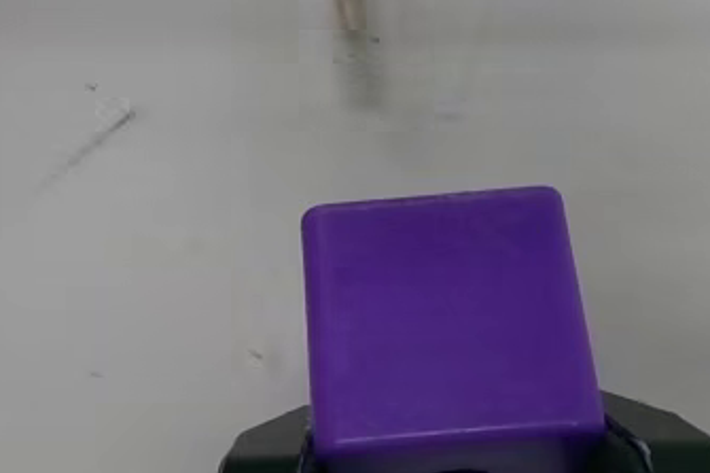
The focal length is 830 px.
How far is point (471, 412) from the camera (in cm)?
7.9
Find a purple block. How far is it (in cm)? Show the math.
Location: (454, 384)
Edge pixels: (310, 368), (588, 343)
Span in pixels = √((588 − 310)² + (368 − 343)²) = 279 px
Real span ≈ 2.8 cm
Distance from the camera = focal length × real span ÷ span in pixels = 830 × 2.8 ÷ 279 = 8.3 cm
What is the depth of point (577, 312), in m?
0.084
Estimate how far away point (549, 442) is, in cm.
7.9
